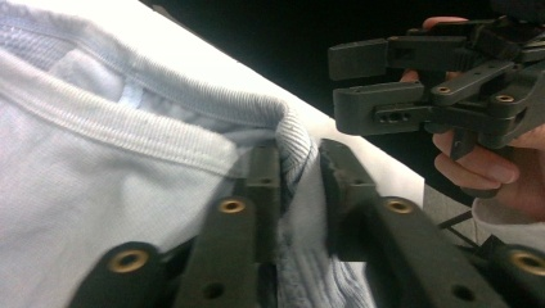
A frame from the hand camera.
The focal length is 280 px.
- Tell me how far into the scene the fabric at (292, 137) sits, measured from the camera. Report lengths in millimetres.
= 93
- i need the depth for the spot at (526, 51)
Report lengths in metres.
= 0.131
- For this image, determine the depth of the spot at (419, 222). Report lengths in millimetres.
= 62
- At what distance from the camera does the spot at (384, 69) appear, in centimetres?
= 20.3
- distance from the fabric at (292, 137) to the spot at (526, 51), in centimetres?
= 12.7
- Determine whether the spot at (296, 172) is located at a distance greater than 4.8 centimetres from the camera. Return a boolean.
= true
